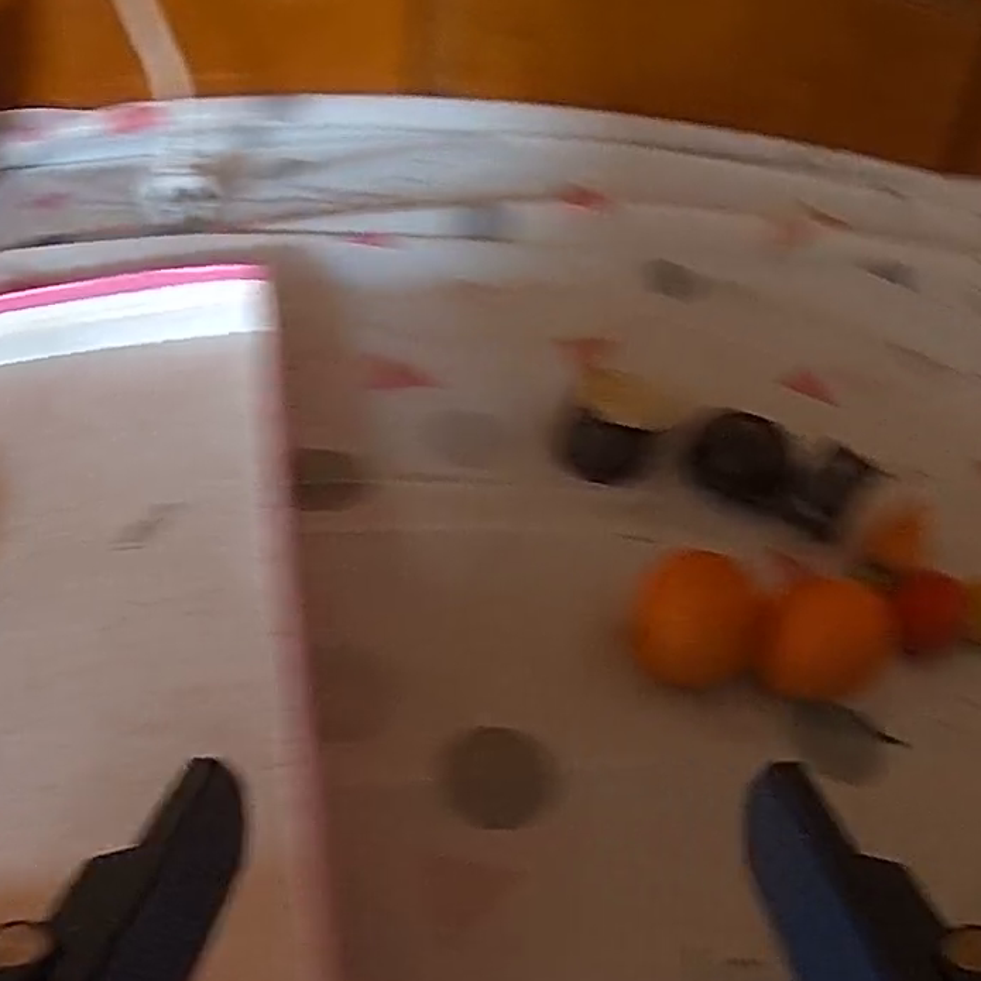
Someone wants to drag the dark round fruit at (738,458) to the pink-rimmed white tray at (72,458). Do they drag it right or left in the picture?

left

if the fingers only open to 7.7 centimetres, is the dark round fruit at (738,458) too wide for them? Yes or no?

no

